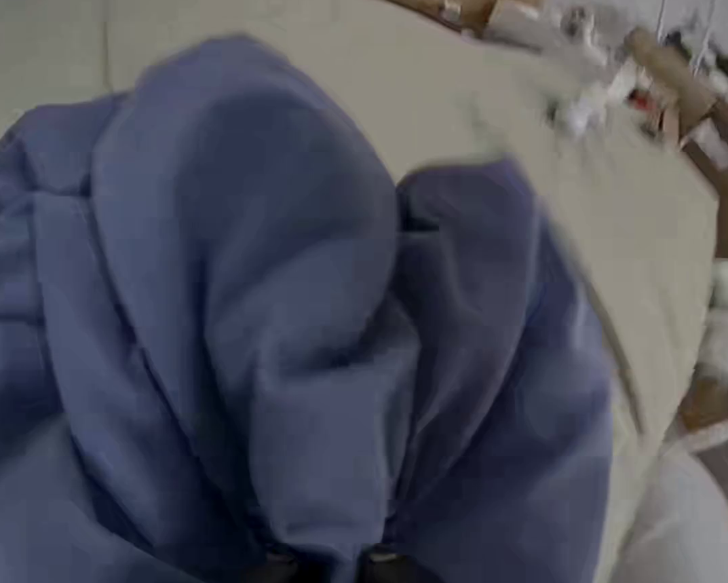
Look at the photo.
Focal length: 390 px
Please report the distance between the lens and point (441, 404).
Roughly 12.5 centimeters.
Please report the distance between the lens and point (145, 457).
Roughly 10.1 centimeters.
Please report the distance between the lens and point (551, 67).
Roughly 46.6 centimeters.
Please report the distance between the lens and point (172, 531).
Roughly 9.5 centimeters.
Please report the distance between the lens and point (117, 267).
Roughly 11.8 centimeters.
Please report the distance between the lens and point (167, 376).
Roughly 11.0 centimeters.
